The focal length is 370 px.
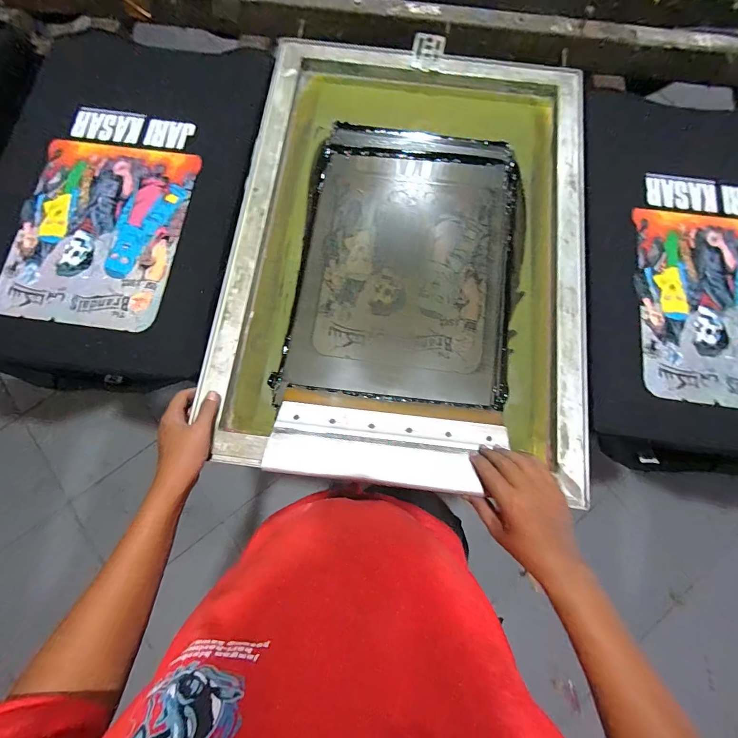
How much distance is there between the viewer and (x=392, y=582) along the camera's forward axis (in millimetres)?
311

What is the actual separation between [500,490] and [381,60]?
28.48 inches

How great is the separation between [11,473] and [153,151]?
1.515 metres

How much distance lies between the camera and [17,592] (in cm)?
135.4

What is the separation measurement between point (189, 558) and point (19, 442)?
0.865 metres

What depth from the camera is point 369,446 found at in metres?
0.456

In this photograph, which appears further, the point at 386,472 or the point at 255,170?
the point at 255,170

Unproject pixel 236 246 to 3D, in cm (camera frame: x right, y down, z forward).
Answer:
(-20.0, -18.4, 55.1)

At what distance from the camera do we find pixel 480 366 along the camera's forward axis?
532 mm

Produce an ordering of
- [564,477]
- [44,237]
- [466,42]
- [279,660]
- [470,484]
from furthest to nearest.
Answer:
[466,42] → [44,237] → [564,477] → [470,484] → [279,660]

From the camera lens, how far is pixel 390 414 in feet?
1.628

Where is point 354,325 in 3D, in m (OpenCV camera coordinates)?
(-0.022, -0.066, 0.548)

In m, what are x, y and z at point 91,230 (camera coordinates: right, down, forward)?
(-0.436, -0.217, 0.576)

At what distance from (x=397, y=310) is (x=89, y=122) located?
619mm

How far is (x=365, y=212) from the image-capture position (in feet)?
1.956

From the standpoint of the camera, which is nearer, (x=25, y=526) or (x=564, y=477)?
(x=564, y=477)

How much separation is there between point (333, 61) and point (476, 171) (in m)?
0.315

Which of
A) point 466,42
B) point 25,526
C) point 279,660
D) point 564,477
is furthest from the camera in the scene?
point 25,526

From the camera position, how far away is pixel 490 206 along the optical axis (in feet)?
1.961

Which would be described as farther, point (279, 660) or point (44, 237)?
point (44, 237)

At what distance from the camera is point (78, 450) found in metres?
1.400

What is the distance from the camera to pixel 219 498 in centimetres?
125.7

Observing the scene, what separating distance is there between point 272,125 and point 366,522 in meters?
0.625
